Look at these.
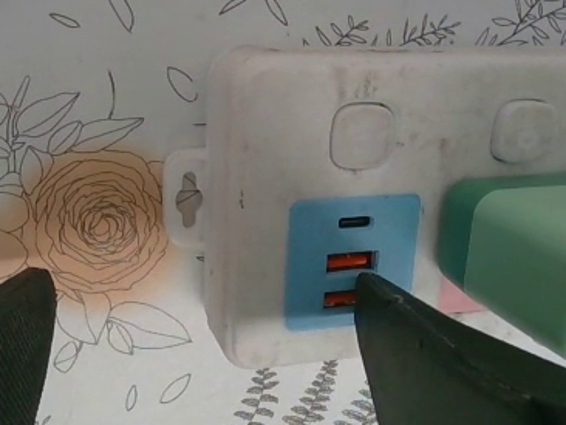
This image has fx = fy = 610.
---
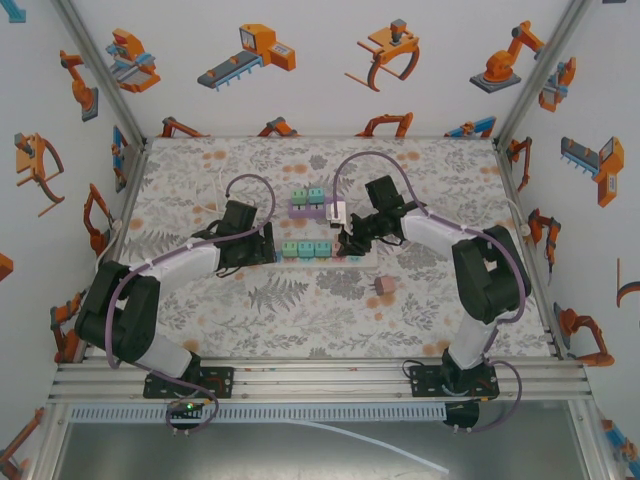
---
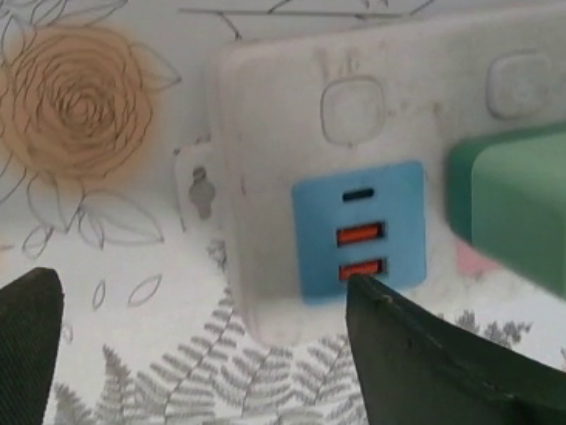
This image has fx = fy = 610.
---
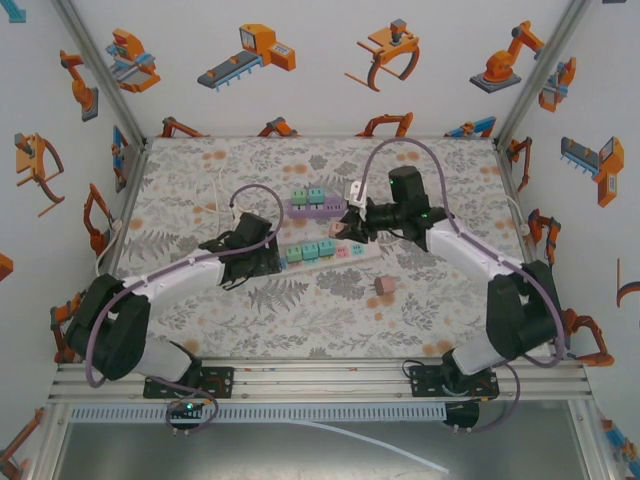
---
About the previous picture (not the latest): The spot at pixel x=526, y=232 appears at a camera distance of 5.2 inches.
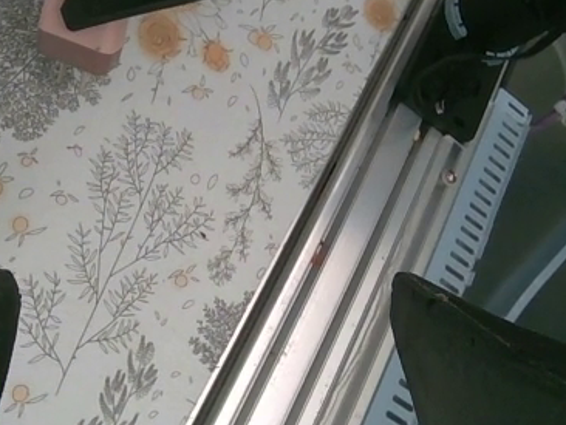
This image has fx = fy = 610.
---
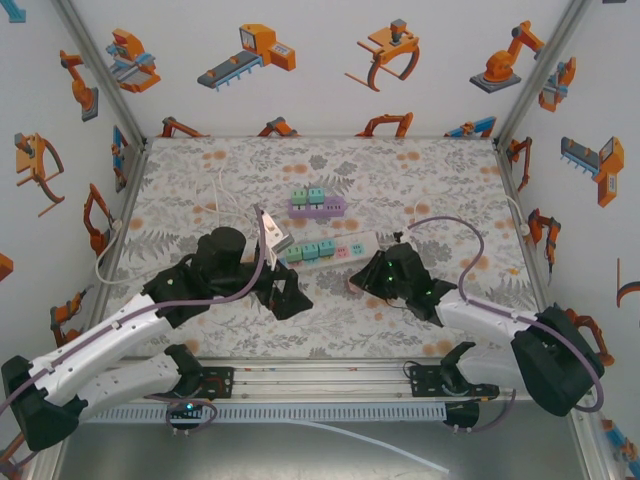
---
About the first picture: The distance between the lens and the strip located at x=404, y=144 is 5.8 inches.
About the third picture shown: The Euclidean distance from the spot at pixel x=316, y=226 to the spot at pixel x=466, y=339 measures 2.2 inches.
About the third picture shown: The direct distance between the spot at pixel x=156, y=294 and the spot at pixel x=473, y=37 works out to 4.3 inches.
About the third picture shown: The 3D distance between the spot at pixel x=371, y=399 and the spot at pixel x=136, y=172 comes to 3.4 inches.
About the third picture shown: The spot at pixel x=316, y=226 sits 6.0 inches from the camera.
